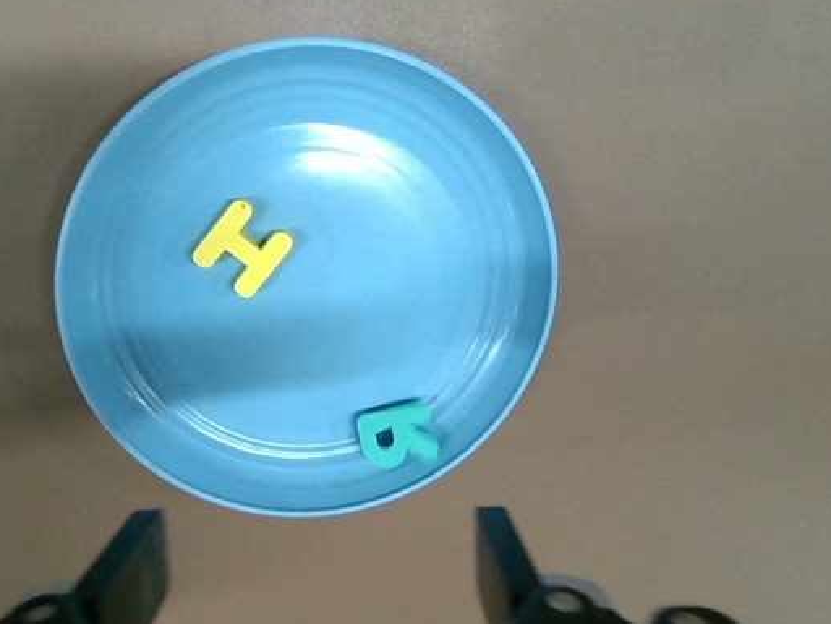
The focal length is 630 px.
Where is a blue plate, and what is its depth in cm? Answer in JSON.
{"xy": [412, 292], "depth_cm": 27.3}
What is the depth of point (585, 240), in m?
0.285
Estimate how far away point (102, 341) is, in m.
0.245
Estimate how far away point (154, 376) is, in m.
0.261
